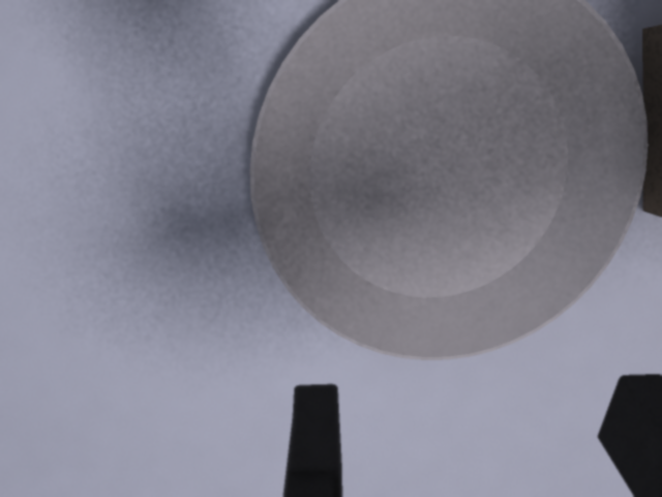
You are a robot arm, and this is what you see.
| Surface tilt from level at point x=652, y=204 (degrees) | 90 degrees |
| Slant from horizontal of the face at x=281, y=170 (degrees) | 37 degrees |
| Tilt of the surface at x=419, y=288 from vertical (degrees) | 90 degrees |
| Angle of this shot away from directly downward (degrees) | 18 degrees |
